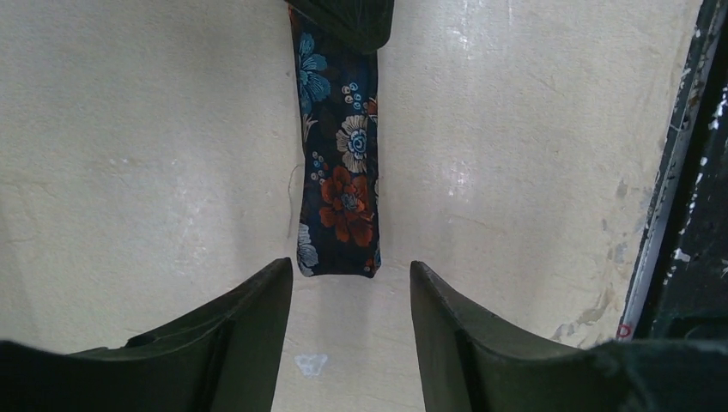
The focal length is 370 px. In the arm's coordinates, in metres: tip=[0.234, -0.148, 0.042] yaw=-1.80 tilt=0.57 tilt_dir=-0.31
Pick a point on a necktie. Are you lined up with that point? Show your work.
Necktie: pixel (337, 251)
Where the gripper would land: (350, 263)
Offset right in the image ~ -0.005 m
Offset up in the image ~ 0.004 m
Image right, in the arm's axes = (cos(yaw), sin(yaw)) = (cos(-1.80), sin(-1.80)) = (-0.227, -0.974)
Image up, in the arm's axes = (-sin(yaw), cos(yaw)) = (0.974, -0.227)
Move = offset right * image right + offset up * image up = -0.005 * (-0.227, -0.974) + 0.004 * (0.974, -0.227) = (0.005, 0.004) m
Target = tip + move = (0.234, -0.148) + (0.005, 0.004) = (0.239, -0.144) m
Length of the move = sqrt(0.005**2 + 0.004**2) = 0.006 m
Lined up (within 0.02 m)? 0.006 < 0.02, so yes
